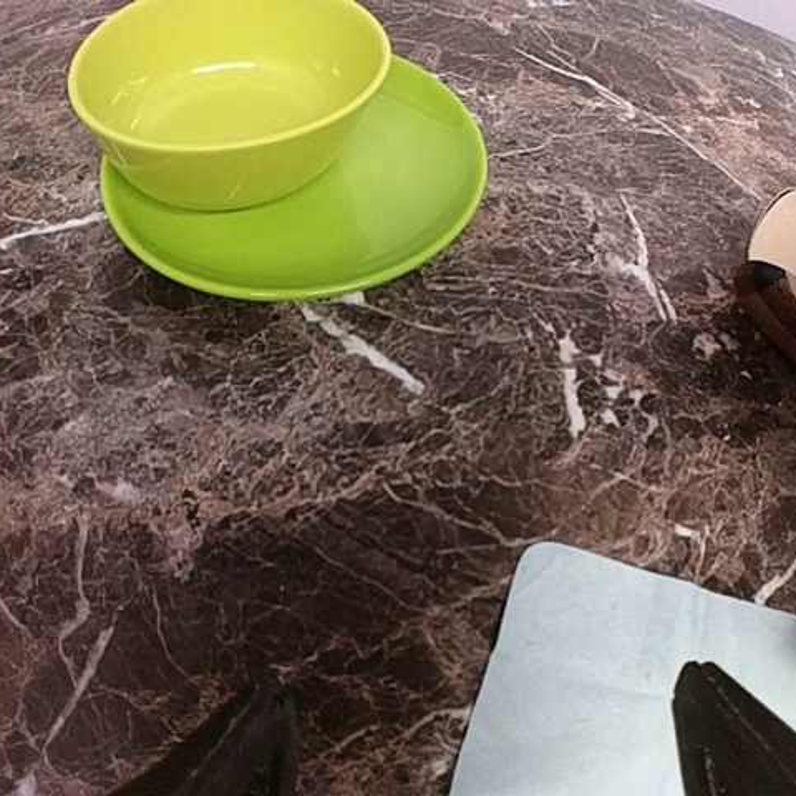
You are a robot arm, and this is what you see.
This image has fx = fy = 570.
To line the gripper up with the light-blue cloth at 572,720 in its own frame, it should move 2.7 cm to the right and 6.2 cm down.
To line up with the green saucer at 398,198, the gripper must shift left.
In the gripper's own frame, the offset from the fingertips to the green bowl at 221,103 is 10.6 cm to the left, 11.8 cm up and 16.2 cm forward.
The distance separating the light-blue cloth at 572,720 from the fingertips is 7.7 cm.
